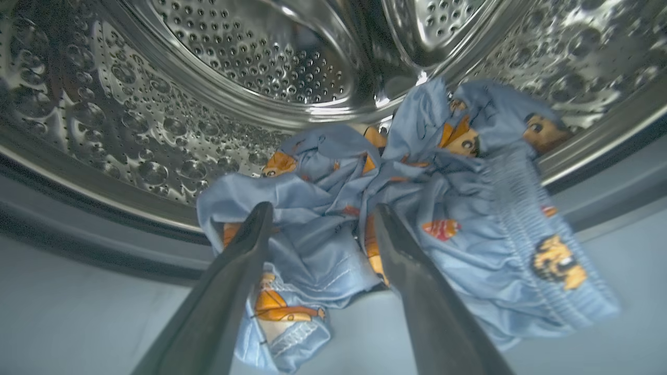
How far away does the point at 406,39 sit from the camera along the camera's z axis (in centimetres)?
32.6

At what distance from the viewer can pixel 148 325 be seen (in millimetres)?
136

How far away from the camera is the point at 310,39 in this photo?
352 millimetres

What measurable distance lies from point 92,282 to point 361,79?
1.193ft

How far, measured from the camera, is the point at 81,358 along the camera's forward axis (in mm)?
114

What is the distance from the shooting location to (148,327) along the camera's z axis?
0.442 ft

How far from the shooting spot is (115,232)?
149 millimetres

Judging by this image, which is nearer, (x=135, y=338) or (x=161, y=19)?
(x=135, y=338)

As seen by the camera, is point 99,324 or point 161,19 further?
point 161,19

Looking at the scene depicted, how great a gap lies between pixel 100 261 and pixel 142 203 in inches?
1.69

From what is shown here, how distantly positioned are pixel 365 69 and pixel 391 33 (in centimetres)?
6.0

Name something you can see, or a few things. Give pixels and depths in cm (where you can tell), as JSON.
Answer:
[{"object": "grey gasket", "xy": [78, 229], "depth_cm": 13.6}, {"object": "drum", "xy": [234, 62]}]

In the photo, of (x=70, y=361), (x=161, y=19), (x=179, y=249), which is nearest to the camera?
(x=70, y=361)

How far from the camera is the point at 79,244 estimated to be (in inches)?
5.23

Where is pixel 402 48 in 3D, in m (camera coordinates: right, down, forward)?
(0.088, -0.174, 0.333)

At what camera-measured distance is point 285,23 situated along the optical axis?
0.35 m

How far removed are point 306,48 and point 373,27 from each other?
0.10m

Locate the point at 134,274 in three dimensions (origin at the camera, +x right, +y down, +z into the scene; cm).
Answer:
(-11.5, 5.4, 14.4)
